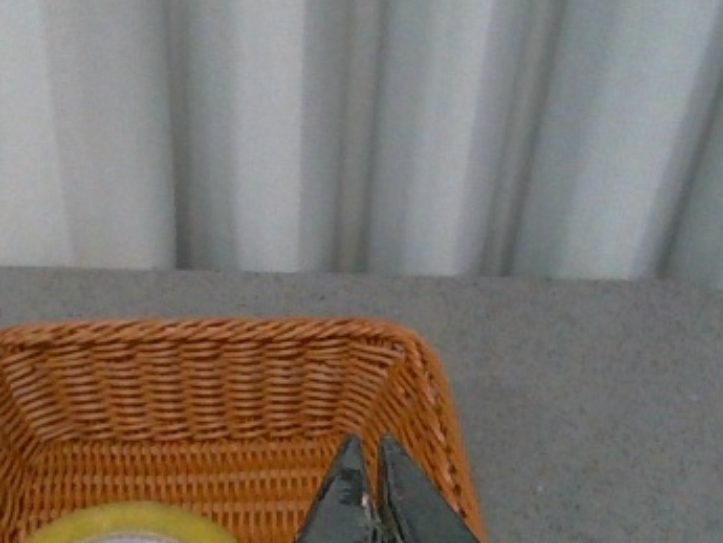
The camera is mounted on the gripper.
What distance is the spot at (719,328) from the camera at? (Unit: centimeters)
59.1 cm

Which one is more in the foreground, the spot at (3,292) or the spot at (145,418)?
the spot at (145,418)

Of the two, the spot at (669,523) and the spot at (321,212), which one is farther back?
the spot at (321,212)

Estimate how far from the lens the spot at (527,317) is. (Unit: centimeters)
58.5 cm

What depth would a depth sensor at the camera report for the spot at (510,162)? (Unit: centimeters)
60.9 cm

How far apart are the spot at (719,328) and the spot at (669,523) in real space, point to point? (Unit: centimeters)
19.9 cm

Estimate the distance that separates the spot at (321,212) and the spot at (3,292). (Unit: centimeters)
23.1 cm

